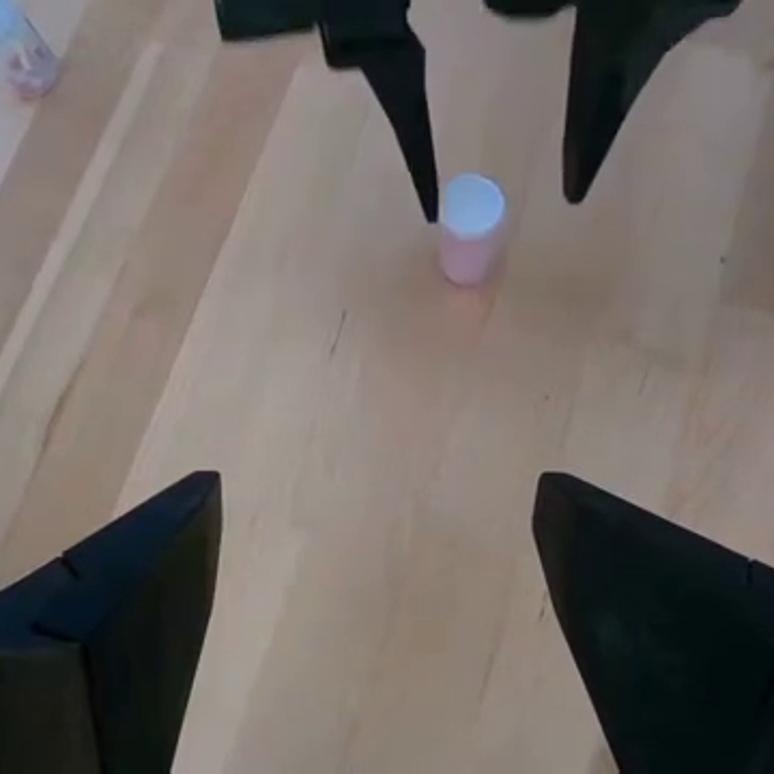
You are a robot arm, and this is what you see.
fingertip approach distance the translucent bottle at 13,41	32 cm
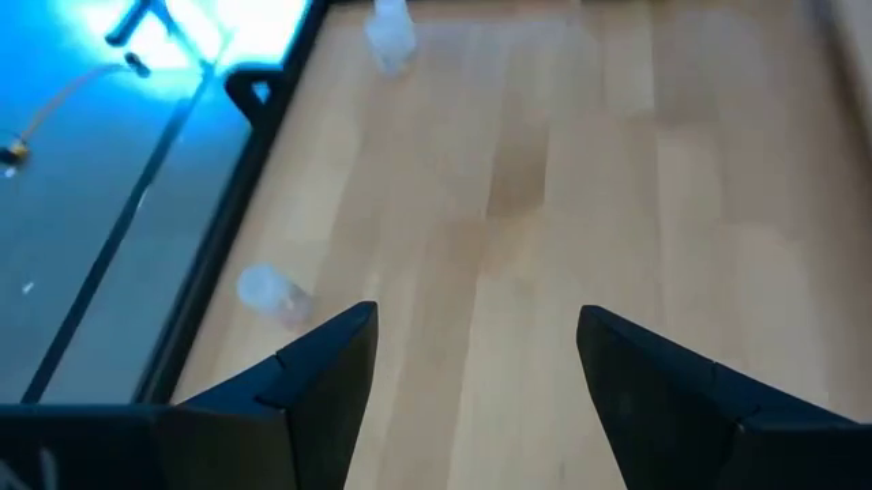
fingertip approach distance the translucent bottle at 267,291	20 cm
